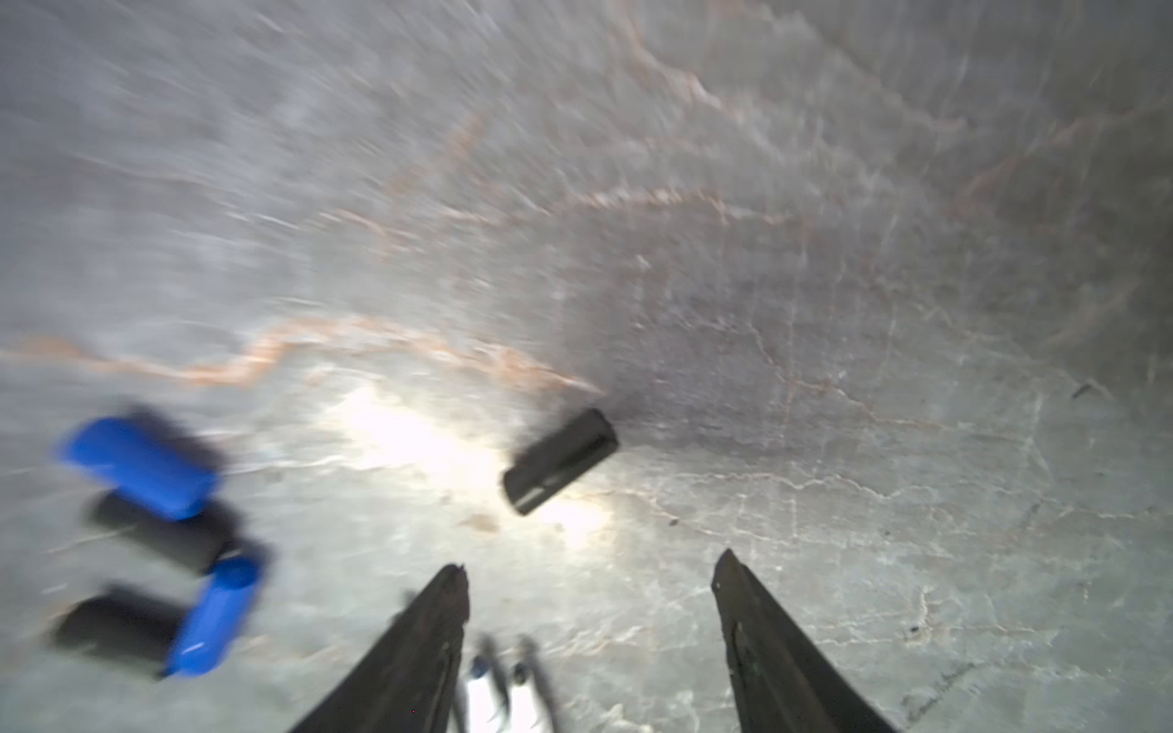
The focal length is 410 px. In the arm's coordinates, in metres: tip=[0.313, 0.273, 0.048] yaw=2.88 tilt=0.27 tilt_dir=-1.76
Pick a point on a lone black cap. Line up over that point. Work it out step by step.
Lone black cap: at (559, 460)
Going straight down, the gripper lands at: (591, 500)
Gap right in the picture: about -0.008 m
Gap up in the picture: about 0.019 m
Picture right, in the arm's axes = (cos(yaw), sin(yaw)) = (cos(2.88), sin(2.88)) = (-0.966, 0.259)
Picture up, in the arm's axes = (-sin(yaw), cos(yaw)) = (-0.259, -0.966)
Move = gap right * picture right + gap up * picture up = -0.008 * (-0.966, 0.259) + 0.019 * (-0.259, -0.966) = (0.003, -0.020) m
Goal = tip + move = (0.313, 0.273) + (0.003, -0.020) = (0.316, 0.253) m
Length of the move = sqrt(0.003^2 + (-0.020)^2) = 0.02022 m
Lined up to begin with (within 0.02 m)? 0.02022 >= 0.02, so no
